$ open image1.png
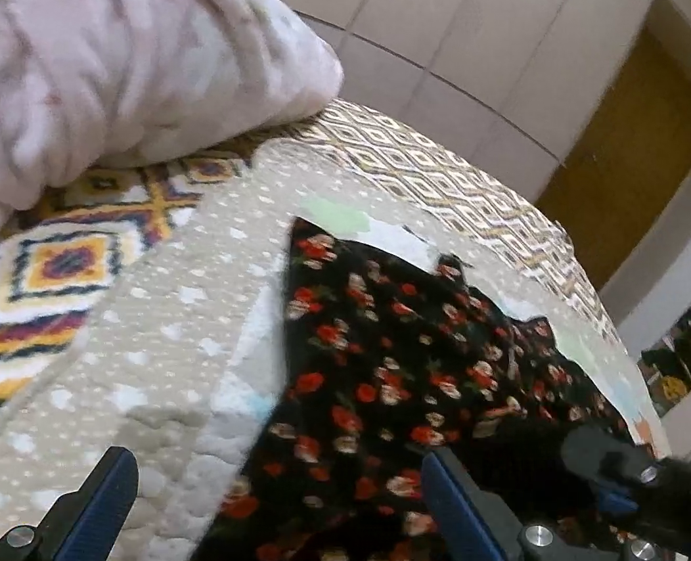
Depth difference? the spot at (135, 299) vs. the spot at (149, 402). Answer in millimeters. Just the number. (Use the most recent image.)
49
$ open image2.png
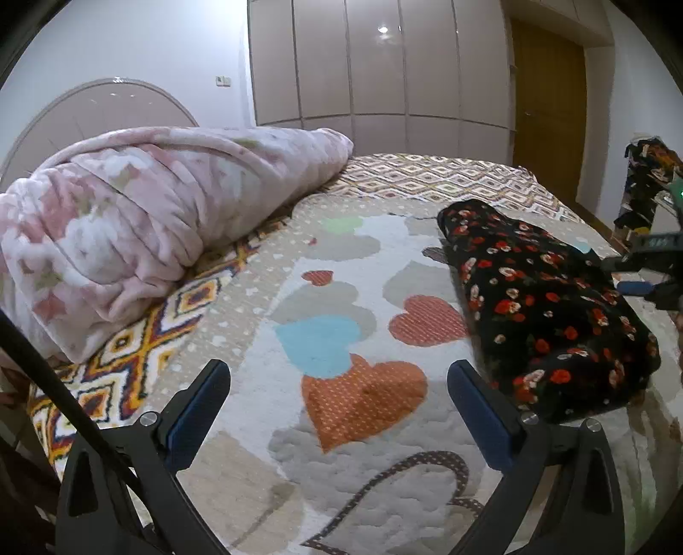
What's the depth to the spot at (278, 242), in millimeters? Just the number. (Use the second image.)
477
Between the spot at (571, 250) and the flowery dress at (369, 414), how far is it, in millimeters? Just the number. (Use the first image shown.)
1262
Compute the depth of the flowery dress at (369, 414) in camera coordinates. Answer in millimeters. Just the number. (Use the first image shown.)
236
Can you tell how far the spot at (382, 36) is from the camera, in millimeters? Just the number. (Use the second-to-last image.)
1798
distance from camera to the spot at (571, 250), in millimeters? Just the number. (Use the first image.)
1224
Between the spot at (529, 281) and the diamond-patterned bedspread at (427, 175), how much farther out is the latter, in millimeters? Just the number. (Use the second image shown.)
685
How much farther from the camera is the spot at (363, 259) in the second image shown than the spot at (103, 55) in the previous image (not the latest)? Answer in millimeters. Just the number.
202
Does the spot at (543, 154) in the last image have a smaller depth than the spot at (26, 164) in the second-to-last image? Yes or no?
No.
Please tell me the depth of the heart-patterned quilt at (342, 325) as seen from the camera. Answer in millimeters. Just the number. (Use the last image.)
298
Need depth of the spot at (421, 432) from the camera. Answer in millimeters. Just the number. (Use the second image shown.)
188
